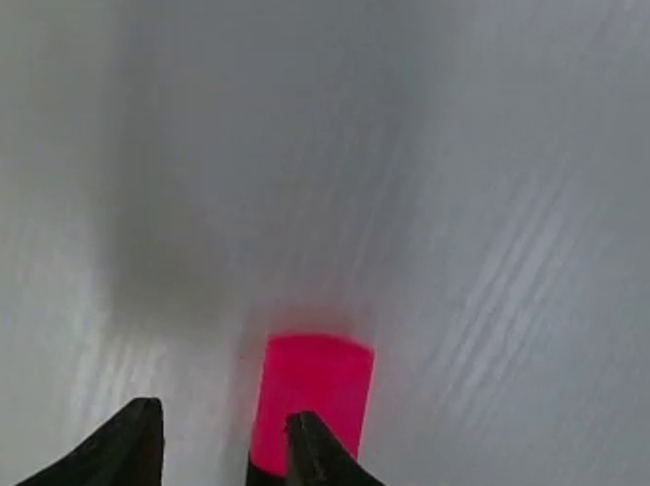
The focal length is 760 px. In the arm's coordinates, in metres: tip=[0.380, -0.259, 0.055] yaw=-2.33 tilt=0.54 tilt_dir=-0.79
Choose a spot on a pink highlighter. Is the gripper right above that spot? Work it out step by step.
Pink highlighter: at (316, 375)
Where the gripper would land: (223, 346)
Offset right in the image: about 0.021 m
Offset up in the image: about -0.002 m
Image right, in the arm's axes = (cos(yaw), sin(yaw)) = (cos(-2.33), sin(-2.33)) = (-0.688, -0.725)
Image up, in the arm's axes = (-sin(yaw), cos(yaw)) = (0.725, -0.688)
Move = offset right * image right + offset up * image up = 0.021 * (-0.688, -0.725) + (-0.002) * (0.725, -0.688) = (-0.016, -0.014) m
New position = tip + move = (0.380, -0.259) + (-0.016, -0.014) = (0.364, -0.273) m
Distance to move = sqrt((-0.016)^2 + (-0.014)^2) = 0.021 m
Lined up (within 0.02 m)? 0.021 >= 0.02, so no
